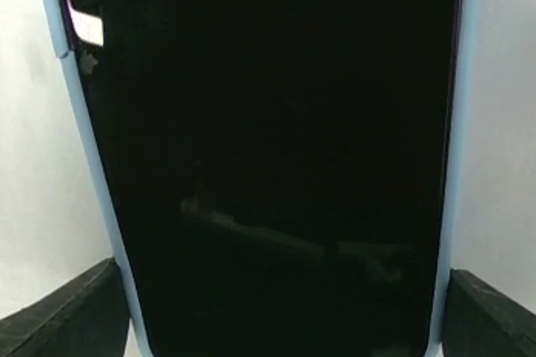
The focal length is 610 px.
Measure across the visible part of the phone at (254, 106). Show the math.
Real size ≈ 7.4 cm
Edges: (74, 106), (461, 106)
Apparent size = 461 - 74 = 387 px
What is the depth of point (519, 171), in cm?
13.7
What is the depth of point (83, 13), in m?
0.10
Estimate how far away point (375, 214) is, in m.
0.13
